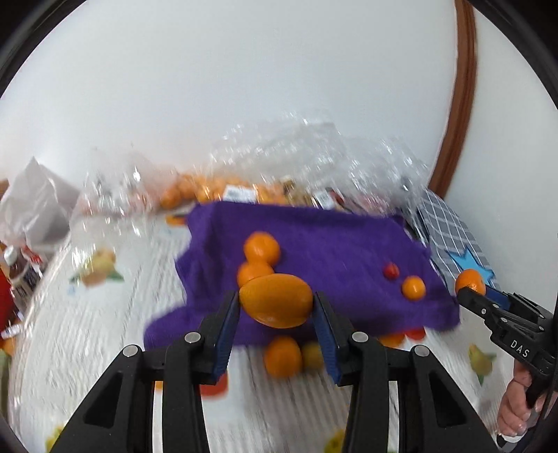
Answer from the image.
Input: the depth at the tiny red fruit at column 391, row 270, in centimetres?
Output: About 27 centimetres
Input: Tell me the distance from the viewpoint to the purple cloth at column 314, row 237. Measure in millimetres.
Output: About 336 millimetres
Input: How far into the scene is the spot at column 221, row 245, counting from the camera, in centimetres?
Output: About 28 centimetres
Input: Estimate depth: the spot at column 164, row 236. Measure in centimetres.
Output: About 29 centimetres
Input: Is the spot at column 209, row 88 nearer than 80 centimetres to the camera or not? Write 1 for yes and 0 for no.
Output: 1
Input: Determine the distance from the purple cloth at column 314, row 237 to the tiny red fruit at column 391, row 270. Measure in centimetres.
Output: About 13 centimetres
